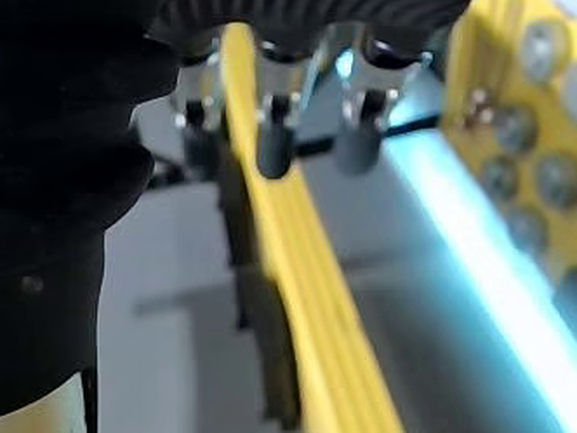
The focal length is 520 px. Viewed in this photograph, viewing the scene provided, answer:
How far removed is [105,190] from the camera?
61mm

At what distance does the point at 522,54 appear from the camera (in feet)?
2.952

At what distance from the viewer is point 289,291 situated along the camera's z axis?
56.0 cm

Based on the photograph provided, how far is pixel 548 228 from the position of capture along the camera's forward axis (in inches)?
36.11

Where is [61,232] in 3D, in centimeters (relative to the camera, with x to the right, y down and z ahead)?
(-2.5, 0.2, 5.6)

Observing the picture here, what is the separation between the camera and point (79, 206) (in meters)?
0.057

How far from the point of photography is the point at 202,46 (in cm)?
13.2

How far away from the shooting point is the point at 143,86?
6.5 cm

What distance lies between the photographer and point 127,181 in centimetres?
6.6

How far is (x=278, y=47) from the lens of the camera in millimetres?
151
